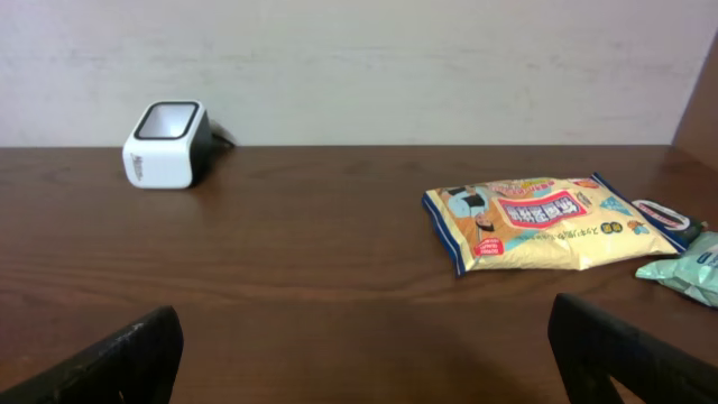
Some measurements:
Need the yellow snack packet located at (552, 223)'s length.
8.4 inches
